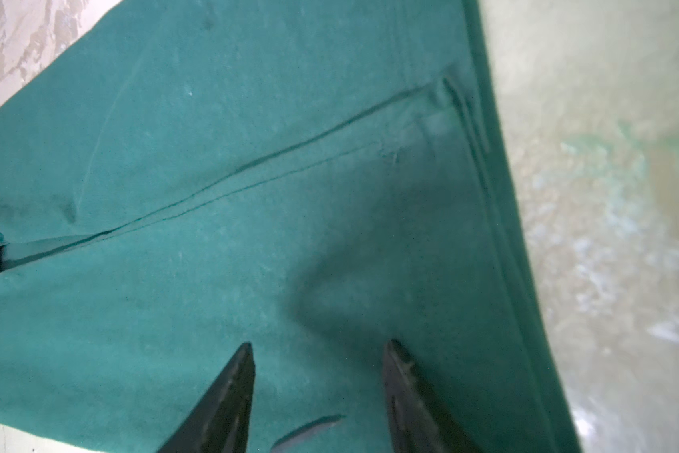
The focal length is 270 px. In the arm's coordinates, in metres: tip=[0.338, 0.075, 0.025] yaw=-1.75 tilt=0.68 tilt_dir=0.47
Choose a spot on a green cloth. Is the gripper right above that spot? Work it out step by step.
Green cloth: at (230, 181)
Spot straight below the gripper: (330, 349)
Error right in the image: about -0.044 m
Error up in the image: about 0.064 m
Image right, in the arm's axes = (cos(yaw), sin(yaw)) = (cos(-1.75), sin(-1.75)) = (-0.178, -0.984)
Image up, in the arm's axes = (-sin(yaw), cos(yaw)) = (0.984, -0.178)
Move = error right * image right + error up * image up = -0.044 * (-0.178, -0.984) + 0.064 * (0.984, -0.178) = (0.071, 0.032) m
Target = tip + move = (0.338, 0.075) + (0.071, 0.032) = (0.409, 0.107) m
Distance to move = sqrt(0.071^2 + 0.032^2) = 0.078 m
Lined up (within 0.02 m)? 0.078 >= 0.02, so no
